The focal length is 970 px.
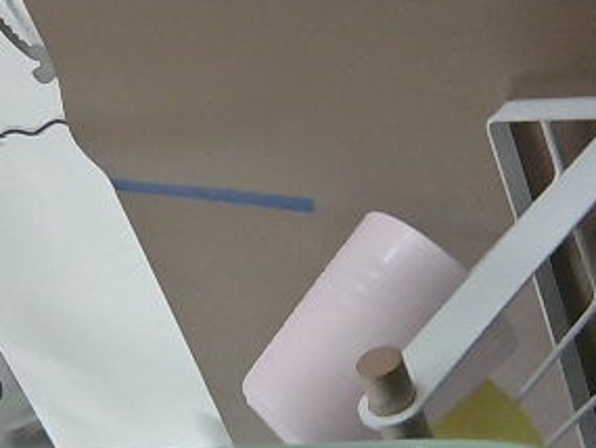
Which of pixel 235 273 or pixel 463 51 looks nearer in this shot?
pixel 463 51

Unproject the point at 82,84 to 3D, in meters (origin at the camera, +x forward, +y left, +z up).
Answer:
(0.627, 0.140, 0.091)

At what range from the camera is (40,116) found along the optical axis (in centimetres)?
91.1

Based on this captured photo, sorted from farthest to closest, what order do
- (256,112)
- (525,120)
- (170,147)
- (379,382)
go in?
(170,147) > (256,112) > (525,120) > (379,382)

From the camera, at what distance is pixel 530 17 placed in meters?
0.388

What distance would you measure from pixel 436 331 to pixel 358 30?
0.190 metres

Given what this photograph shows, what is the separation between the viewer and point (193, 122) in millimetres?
573

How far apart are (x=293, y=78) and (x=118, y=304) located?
598mm

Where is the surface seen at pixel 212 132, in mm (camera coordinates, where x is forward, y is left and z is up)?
(567, 50, 53)

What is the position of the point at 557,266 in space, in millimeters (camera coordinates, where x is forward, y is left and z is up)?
(452, -118, -20)

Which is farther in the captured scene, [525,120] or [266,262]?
[266,262]

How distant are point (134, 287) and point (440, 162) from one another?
0.582 m

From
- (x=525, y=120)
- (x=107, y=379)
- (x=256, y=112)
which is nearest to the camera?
(x=525, y=120)

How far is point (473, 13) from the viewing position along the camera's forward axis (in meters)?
0.403

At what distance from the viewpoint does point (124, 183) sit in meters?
0.666

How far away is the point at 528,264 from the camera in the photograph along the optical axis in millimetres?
319

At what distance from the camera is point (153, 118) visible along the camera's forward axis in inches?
23.54

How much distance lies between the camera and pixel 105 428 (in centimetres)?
128.8

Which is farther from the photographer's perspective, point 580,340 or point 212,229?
point 212,229

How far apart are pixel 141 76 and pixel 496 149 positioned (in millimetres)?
247

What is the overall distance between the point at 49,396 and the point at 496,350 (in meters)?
1.122

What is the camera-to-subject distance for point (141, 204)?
2.197 feet

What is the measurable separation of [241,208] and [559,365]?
0.210 m
